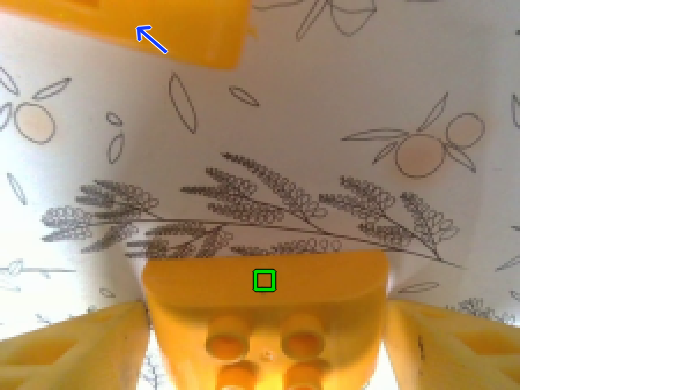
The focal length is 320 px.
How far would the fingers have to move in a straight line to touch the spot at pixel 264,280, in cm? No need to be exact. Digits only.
2
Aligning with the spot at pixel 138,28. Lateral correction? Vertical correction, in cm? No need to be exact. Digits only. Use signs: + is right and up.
(-3, +8)
